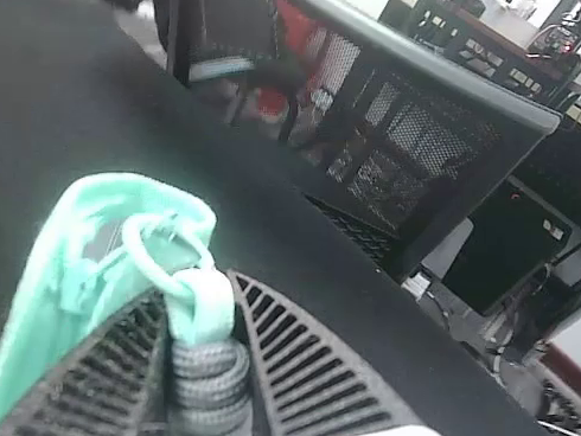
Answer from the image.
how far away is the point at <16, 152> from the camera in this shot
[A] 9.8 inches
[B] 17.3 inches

[B] 17.3 inches

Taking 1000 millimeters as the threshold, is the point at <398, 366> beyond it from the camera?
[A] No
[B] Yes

[A] No

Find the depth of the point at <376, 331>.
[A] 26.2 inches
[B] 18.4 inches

[B] 18.4 inches

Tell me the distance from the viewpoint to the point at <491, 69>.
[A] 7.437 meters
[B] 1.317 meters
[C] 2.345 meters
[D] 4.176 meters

[B] 1.317 meters

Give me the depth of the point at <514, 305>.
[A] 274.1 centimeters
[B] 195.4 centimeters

[B] 195.4 centimeters

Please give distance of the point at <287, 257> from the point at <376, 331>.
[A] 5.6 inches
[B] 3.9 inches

[B] 3.9 inches

